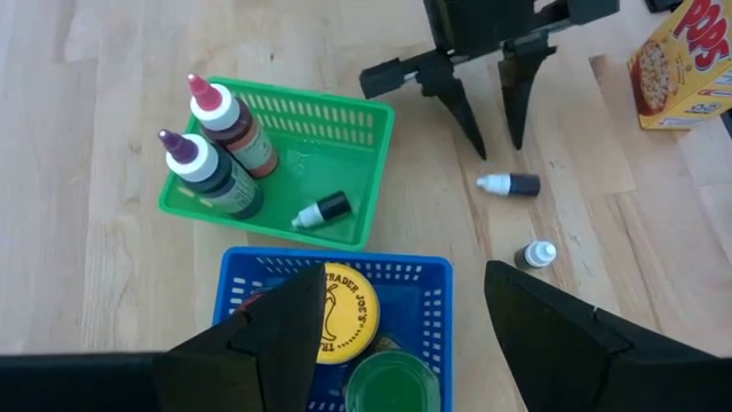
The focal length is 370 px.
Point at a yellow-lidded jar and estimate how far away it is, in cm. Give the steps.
Pixel: (351, 301)
Opposite edges: (346, 361), (354, 269)
Apparent size = sqrt((354 - 346)^2 + (361 - 269)^2) = 92 px
True size: about 4.9 cm
Distance from the camera = focal length * true size / apparent size = 370 * 4.9 / 92 = 19.7 cm
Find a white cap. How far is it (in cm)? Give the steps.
Pixel: (540, 253)
Opposite edges: (525, 254), (556, 254)
Apparent size = 556 - 525 = 31 px
True size: about 2.0 cm
Distance from the camera = focal length * true size / apparent size = 370 * 2.0 / 31 = 23.9 cm
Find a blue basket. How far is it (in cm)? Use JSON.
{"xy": [410, 279], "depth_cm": 27.1}
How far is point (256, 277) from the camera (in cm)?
27.9
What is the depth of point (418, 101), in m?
0.336
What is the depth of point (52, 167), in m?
0.334
